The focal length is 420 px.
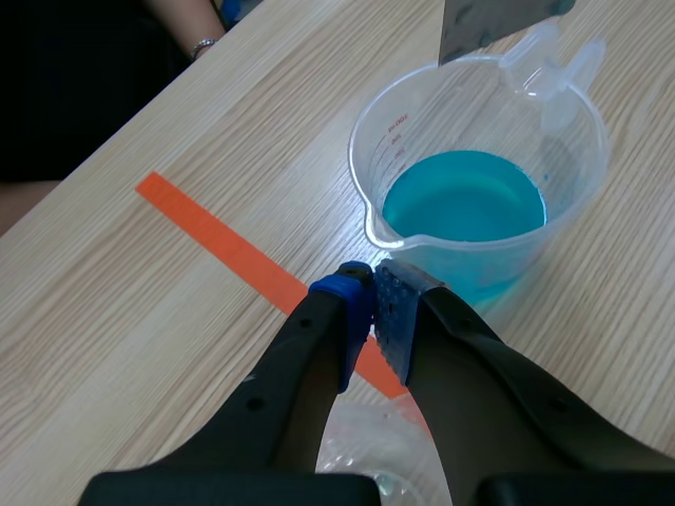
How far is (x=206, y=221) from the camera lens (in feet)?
0.911

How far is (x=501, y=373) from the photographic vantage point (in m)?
0.068

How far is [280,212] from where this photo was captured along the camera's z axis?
0.270 metres

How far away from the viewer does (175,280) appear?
262mm

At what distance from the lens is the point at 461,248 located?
144 millimetres

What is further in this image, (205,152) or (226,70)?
(226,70)

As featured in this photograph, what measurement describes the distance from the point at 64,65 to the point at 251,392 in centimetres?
47.9

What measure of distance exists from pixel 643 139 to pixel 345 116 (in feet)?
0.609

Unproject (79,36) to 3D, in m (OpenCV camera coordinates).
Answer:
(-0.263, -0.228, 0.414)

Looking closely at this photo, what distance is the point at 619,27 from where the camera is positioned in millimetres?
281

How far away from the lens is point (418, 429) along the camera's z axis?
198 millimetres

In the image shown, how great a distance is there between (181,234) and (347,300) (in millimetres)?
210

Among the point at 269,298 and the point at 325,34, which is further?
the point at 325,34

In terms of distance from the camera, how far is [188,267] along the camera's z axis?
26.5 centimetres

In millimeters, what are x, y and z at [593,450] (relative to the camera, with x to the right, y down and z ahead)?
(34, 25, 54)

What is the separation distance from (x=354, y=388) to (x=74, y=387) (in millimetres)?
168

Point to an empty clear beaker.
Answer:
[359,468]

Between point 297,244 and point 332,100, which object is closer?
point 297,244
